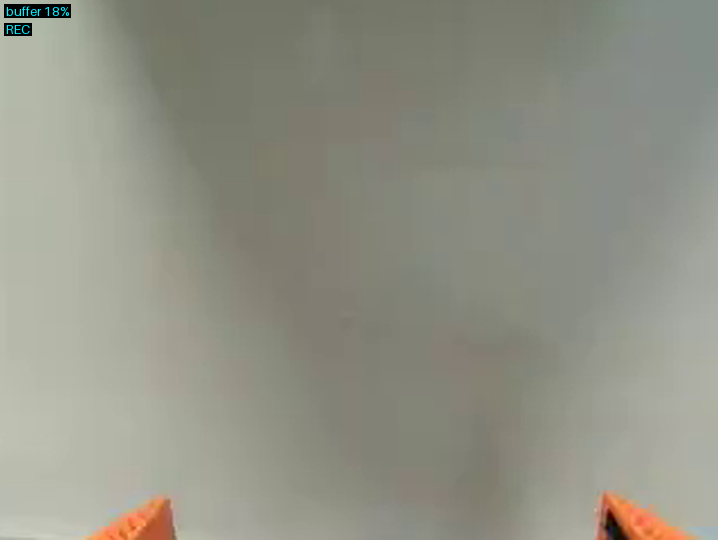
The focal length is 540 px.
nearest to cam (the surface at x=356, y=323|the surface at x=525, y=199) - The surface at x=525, y=199.
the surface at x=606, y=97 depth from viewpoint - 0.24 m.
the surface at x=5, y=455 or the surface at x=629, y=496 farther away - The surface at x=5, y=455.
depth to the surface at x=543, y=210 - 0.26 m.
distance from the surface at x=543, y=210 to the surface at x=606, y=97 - 0.05 m.
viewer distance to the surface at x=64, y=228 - 0.31 m.
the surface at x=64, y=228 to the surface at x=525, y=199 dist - 0.24 m.
